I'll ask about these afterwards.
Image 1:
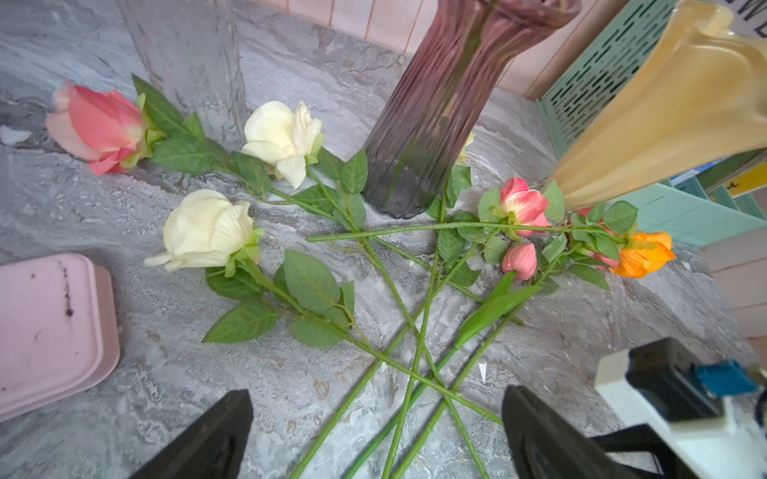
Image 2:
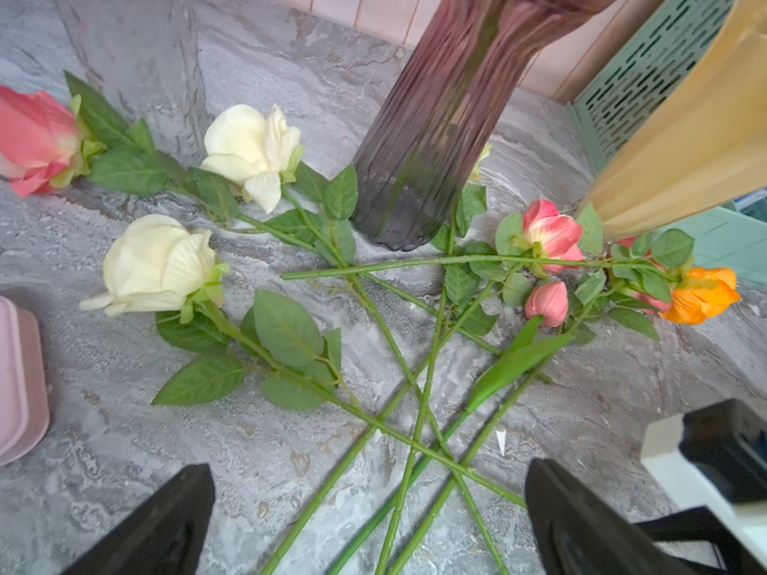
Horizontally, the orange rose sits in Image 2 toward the right.
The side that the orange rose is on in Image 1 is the right.
